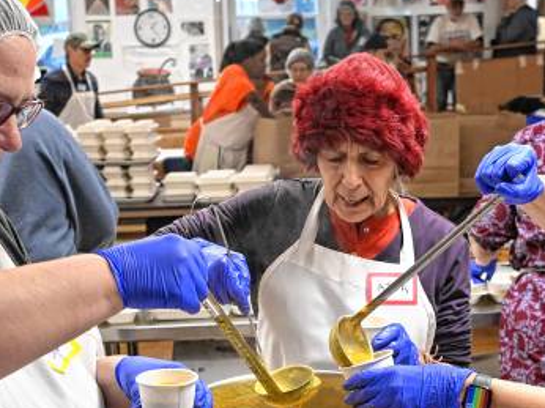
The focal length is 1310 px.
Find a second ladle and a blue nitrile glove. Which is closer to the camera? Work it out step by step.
Second ladle: at (352, 326), depth ≈ 210.7 cm
Blue nitrile glove: at (407, 391), depth ≈ 177.5 cm
Comparison: 177.5 < 210.7
Answer: blue nitrile glove
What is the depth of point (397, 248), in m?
2.384
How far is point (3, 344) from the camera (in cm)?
138.7
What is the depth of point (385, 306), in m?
2.311
